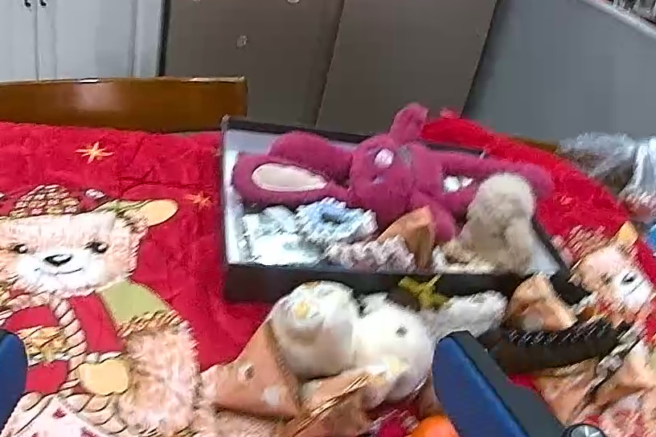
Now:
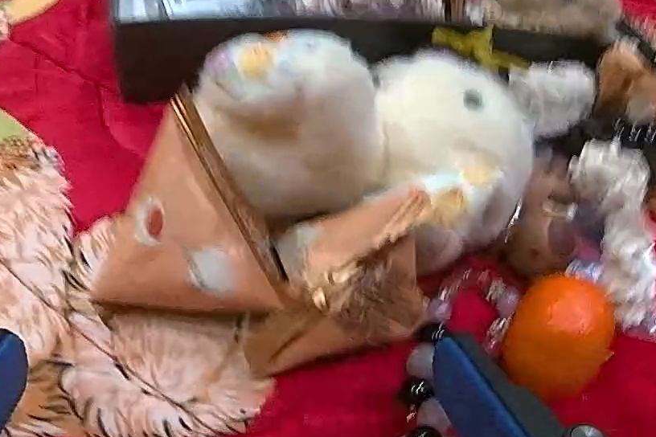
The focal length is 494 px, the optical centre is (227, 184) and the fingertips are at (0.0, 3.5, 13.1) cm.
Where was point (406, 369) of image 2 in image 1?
out of view
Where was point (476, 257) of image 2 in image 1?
[396, 404]
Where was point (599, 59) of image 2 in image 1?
[515, 288]
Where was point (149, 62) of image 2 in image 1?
[242, 282]
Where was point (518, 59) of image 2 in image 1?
[447, 297]
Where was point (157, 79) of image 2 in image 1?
[245, 292]
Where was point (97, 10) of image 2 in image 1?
[203, 228]
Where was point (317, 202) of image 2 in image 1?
[321, 371]
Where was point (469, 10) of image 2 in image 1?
[435, 254]
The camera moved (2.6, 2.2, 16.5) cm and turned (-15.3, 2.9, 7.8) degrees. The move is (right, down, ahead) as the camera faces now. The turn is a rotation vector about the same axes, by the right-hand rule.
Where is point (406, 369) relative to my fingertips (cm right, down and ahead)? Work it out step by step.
Same point in image 1: out of view, so can't triangulate
Depth by eye ≈ 12.8 cm
Right of the camera ≈ 5.1 cm
Down from the camera ≈ 5.3 cm
From the fingertips = (right, down, depth) − fingertips = (5.1, 5.3, 12.8) − (0.0, 3.5, 13.1) = (5.1, 1.8, -0.3) cm
Is that point where the fingertips would close? no
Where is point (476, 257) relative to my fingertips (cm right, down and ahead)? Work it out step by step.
Same point in image 1: (396, 404)
Lens distortion: too large to triangulate
Depth by eye ≈ 15.2 cm
Right of the camera ≈ 8.5 cm
Down from the camera ≈ 2.5 cm
From the fingertips = (right, down, depth) − fingertips = (8.5, 2.5, 15.2) − (0.0, 3.5, 13.1) = (8.5, -1.0, 2.1) cm
Is that point where the fingertips would close? no
